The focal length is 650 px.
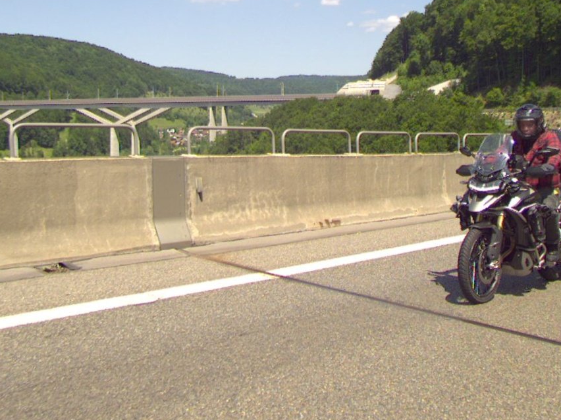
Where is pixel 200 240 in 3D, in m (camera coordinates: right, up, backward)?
(-1.09, -0.39, -8.89)

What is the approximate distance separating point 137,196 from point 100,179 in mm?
573

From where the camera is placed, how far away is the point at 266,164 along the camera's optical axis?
9906 millimetres

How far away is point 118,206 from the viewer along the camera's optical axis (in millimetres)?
8188

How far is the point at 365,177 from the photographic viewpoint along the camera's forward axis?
38.0 ft

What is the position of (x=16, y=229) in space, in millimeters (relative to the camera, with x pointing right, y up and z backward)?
(-2982, -210, -7281)

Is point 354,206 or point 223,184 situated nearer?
point 223,184

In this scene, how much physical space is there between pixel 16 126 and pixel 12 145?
219 mm

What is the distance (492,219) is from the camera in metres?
6.18

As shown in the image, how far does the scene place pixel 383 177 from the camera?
12.0 meters

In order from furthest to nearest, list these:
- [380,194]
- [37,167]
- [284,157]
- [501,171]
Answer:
[380,194]
[284,157]
[37,167]
[501,171]

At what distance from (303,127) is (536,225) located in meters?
5.05

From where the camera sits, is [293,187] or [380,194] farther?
[380,194]

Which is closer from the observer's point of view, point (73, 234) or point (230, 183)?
point (73, 234)

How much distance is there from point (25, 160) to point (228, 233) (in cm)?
304

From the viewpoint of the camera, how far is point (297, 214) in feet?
33.8

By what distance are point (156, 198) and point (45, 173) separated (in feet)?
5.08

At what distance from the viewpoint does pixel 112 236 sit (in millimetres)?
8024

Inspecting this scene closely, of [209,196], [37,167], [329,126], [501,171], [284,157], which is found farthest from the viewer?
[329,126]

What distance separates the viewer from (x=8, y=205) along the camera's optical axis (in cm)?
722

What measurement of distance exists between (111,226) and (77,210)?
0.50m

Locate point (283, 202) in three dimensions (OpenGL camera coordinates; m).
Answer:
(0.04, 0.12, -10.17)

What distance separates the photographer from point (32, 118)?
741 cm
